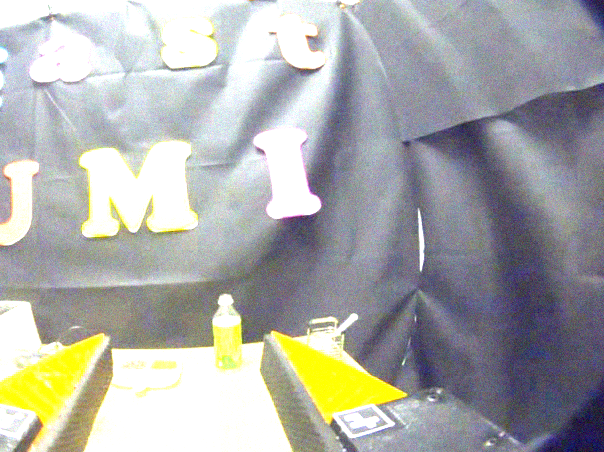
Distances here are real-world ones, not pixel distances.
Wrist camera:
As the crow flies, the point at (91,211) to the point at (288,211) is sixty centimetres.
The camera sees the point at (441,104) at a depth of eighty-eight centimetres.
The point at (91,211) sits seventy-eight centimetres from the camera.
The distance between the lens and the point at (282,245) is ninety-seven centimetres.
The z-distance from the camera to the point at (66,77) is seventy centimetres.
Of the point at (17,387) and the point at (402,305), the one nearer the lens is the point at (17,387).
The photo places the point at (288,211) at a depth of ninety-seven centimetres.
